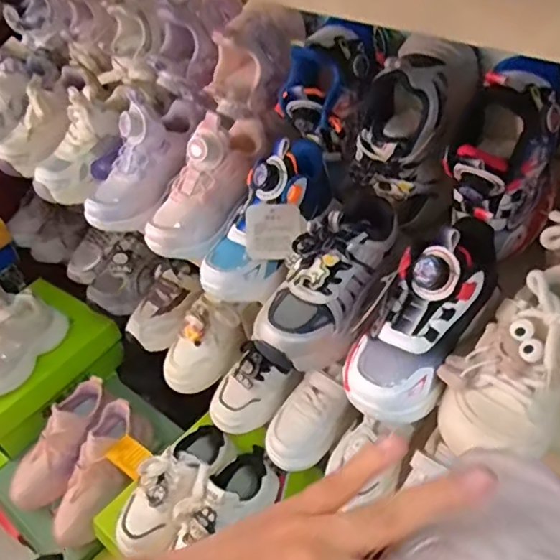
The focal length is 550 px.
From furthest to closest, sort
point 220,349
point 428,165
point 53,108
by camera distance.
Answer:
point 220,349
point 53,108
point 428,165

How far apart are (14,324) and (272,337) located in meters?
0.541

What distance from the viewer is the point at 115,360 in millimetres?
970

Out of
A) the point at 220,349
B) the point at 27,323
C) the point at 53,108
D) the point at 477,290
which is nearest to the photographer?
the point at 477,290

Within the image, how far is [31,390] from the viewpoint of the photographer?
0.834 m

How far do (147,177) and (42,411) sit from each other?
18.10 inches

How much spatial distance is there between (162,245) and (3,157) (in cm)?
28.5

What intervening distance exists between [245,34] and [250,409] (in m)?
0.432

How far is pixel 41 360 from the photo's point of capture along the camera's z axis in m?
0.865

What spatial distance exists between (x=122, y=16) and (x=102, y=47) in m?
0.046

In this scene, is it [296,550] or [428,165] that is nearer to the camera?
[296,550]

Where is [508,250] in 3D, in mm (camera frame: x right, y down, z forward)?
(211, -27, 507)

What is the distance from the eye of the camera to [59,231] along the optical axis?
0.927 meters

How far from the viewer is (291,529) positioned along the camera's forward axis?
0.739 feet

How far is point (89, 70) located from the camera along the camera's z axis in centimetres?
72.7

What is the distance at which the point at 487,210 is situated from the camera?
0.460 meters

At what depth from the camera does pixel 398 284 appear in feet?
1.502

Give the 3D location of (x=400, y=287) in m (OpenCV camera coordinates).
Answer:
(0.100, 0.006, 0.455)

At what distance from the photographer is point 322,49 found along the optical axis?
1.697 ft

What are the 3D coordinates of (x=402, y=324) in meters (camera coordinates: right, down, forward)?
(0.098, 0.036, 0.441)

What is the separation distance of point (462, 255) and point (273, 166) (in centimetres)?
20.2

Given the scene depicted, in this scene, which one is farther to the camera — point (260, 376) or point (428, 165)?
point (260, 376)
